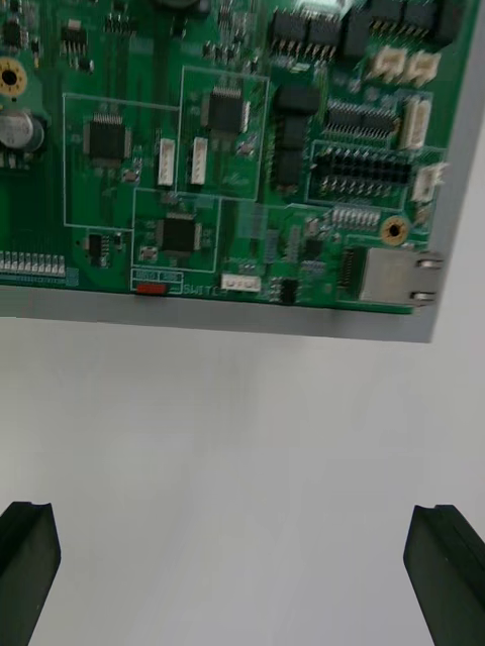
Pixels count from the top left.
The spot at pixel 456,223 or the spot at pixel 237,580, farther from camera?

the spot at pixel 237,580

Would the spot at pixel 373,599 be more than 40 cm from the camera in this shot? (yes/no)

no

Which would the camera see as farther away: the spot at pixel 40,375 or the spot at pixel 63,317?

the spot at pixel 40,375

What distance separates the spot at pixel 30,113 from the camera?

11.2 cm

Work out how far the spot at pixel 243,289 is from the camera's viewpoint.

13.0 cm

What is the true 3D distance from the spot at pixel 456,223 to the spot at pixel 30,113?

13.7 cm

